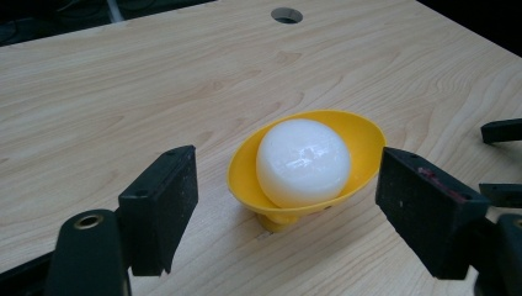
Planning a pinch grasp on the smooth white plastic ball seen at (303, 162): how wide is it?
6.5 centimetres
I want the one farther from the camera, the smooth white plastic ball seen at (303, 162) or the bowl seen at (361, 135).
The bowl
